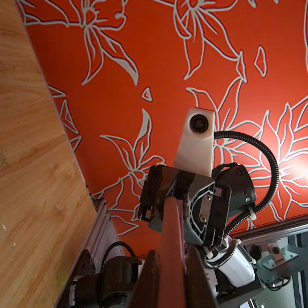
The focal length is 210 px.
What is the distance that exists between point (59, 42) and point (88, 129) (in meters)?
0.254

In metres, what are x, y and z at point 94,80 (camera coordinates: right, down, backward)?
(-0.183, -0.216, -0.647)

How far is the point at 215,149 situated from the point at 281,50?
1.147ft

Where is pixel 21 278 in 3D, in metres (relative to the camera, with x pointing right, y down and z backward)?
(-0.217, 0.190, -0.371)

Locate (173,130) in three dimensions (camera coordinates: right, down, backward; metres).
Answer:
(0.068, -0.075, -0.688)

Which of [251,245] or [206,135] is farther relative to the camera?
[251,245]

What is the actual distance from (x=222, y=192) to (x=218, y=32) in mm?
529

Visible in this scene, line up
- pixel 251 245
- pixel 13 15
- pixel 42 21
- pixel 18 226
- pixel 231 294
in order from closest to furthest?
pixel 18 226
pixel 231 294
pixel 13 15
pixel 42 21
pixel 251 245

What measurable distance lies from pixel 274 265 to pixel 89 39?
3.097 feet

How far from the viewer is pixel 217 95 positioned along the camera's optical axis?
25.38 inches

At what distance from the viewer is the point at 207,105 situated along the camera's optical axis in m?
0.656

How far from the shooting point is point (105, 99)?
0.664 m

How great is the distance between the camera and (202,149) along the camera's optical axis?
0.787 feet

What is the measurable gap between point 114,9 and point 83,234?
0.591m

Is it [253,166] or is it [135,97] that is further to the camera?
[253,166]

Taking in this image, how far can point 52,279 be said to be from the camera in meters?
0.438

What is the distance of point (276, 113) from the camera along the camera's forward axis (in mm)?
655

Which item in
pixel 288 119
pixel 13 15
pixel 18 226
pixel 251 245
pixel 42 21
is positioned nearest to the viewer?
pixel 18 226

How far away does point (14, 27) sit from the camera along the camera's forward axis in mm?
493

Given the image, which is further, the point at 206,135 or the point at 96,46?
the point at 96,46

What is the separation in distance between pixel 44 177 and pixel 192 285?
1.590 ft

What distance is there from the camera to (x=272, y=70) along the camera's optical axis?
614 mm

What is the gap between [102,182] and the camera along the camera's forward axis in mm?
759
